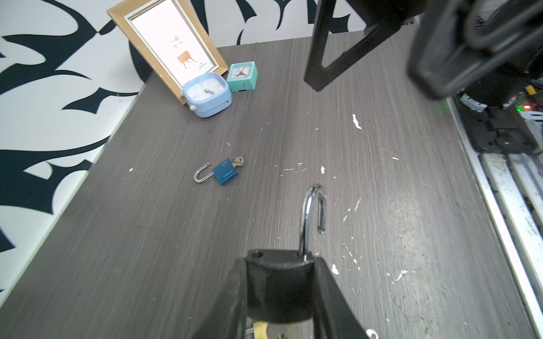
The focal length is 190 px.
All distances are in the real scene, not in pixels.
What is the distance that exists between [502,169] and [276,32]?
587mm

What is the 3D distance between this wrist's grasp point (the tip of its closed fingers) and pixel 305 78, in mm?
117

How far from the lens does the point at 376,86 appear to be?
38.3 centimetres

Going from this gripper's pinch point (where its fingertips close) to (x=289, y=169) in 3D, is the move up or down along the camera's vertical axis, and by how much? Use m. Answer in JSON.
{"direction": "up", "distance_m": 0.038}

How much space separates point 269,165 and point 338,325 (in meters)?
0.287

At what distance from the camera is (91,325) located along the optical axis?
26.6 centimetres

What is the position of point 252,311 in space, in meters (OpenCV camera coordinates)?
(-0.013, 0.068, 0.092)

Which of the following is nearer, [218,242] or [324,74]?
[324,74]

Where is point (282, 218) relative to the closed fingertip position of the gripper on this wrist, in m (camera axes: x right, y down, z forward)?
(0.007, 0.030, 0.195)

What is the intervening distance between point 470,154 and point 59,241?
0.702 m

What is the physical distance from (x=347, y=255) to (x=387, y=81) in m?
0.324

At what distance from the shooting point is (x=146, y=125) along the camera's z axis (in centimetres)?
45.8

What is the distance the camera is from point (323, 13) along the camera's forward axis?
0.125 meters

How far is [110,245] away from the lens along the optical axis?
0.321 metres

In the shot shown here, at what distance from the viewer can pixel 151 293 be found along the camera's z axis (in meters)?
0.272

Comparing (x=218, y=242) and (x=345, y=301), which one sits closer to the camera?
(x=345, y=301)

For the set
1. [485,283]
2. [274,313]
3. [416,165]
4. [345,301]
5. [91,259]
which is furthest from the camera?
[91,259]

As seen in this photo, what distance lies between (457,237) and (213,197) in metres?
0.352

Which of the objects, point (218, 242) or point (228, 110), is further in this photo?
point (228, 110)

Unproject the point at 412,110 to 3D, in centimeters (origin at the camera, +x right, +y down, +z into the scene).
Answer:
(24.0, -8.6, 34.0)

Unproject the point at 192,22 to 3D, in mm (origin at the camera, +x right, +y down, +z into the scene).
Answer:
(-196, -298, 431)

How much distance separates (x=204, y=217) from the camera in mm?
314

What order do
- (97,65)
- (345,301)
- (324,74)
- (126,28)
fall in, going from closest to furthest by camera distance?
(345,301) < (324,74) < (126,28) < (97,65)

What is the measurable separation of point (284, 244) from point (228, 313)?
0.719 ft

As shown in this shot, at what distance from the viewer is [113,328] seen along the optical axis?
259mm

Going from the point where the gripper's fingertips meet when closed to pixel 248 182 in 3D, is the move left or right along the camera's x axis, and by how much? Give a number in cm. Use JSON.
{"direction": "left", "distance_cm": 5.1}

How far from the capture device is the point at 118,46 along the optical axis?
1.692ft
